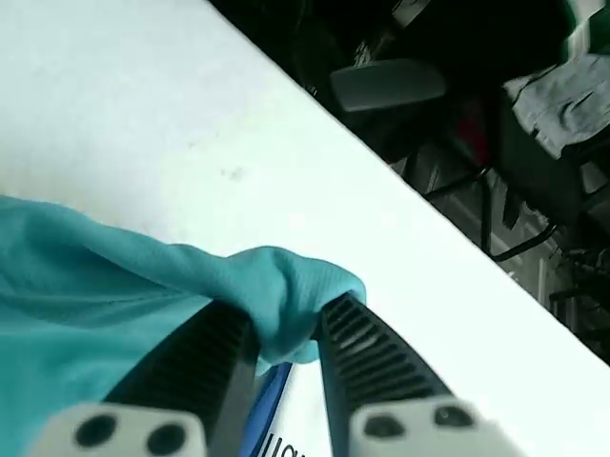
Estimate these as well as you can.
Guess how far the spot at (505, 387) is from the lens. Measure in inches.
Approximately 16.9 in
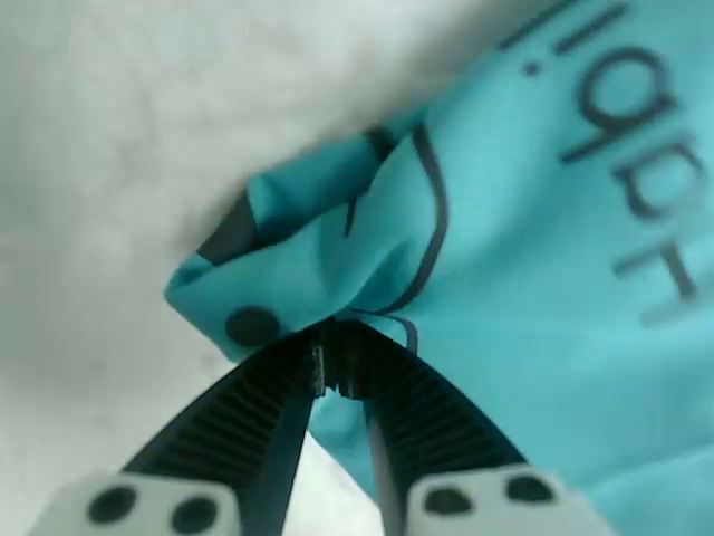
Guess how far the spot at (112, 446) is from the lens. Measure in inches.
Approximately 6.6 in
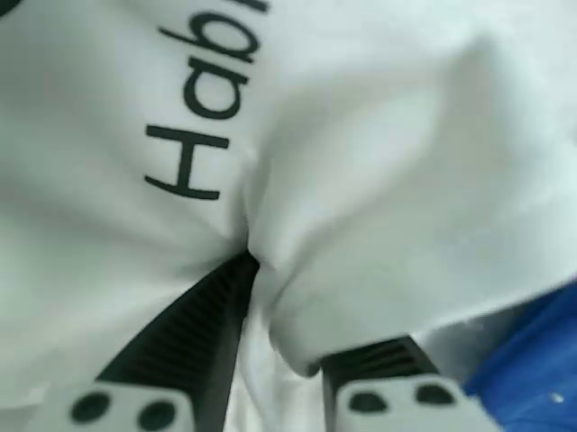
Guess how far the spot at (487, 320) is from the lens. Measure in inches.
Approximately 4.7 in
